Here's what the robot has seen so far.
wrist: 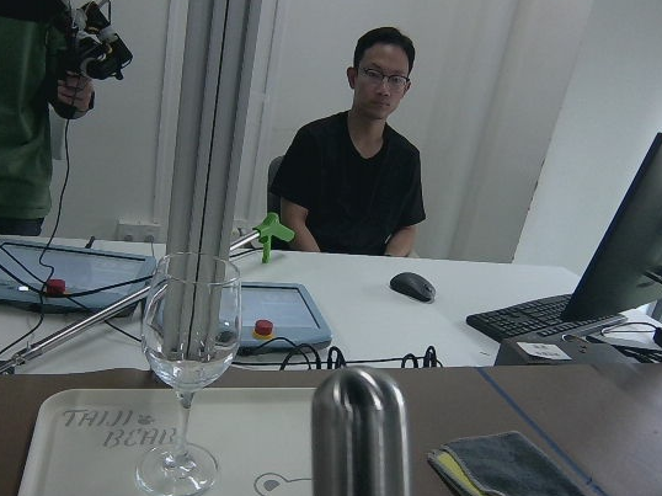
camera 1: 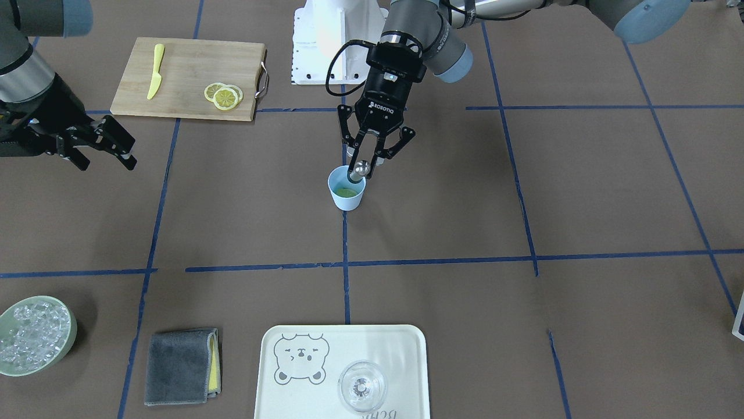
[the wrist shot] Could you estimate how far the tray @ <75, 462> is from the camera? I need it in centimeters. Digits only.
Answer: 48.4
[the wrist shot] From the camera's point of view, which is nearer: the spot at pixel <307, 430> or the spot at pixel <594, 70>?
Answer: spot at pixel <307, 430>
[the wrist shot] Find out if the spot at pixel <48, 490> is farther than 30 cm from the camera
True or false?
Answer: true
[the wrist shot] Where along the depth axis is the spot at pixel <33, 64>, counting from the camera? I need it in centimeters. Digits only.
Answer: 138.4
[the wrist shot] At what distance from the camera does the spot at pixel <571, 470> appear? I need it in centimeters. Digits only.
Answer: 61.5
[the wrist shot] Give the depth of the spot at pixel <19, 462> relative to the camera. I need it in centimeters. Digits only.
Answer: 47.3
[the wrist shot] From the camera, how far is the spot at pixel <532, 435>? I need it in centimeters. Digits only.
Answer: 66.5
